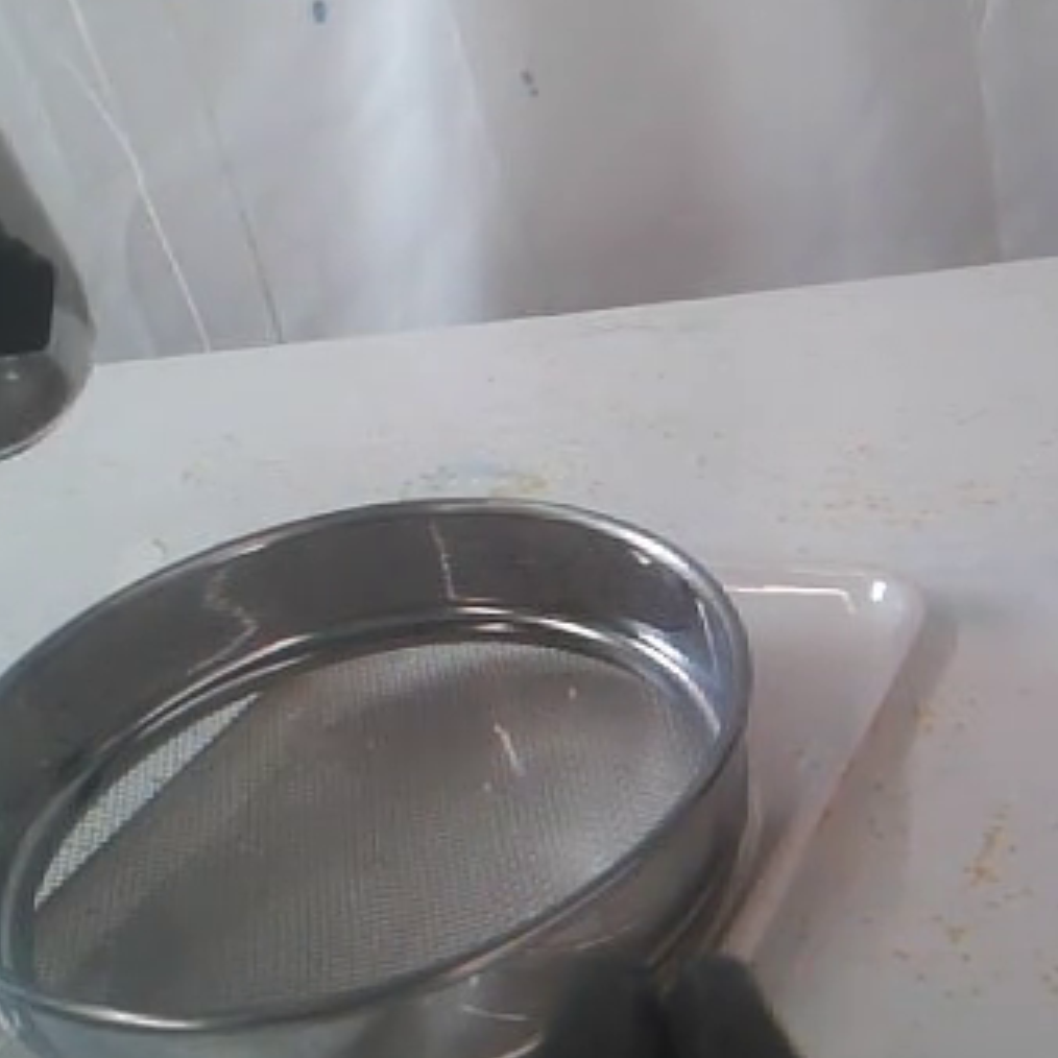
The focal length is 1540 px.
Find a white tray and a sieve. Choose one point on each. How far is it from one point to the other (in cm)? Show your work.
White tray: at (831, 633), depth ≈ 46.5 cm
Sieve: at (280, 846), depth ≈ 42.4 cm
Difference across the image ≈ 16.7 cm
Depth difference = 46.5 − 42.4 = 4.1 cm
Distance = √(difference across the image² + depth difference²) = √(16.7² + 4.1²) = 17.2 cm
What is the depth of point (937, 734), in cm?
41.9
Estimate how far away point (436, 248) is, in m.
0.810
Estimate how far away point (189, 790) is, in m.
0.450
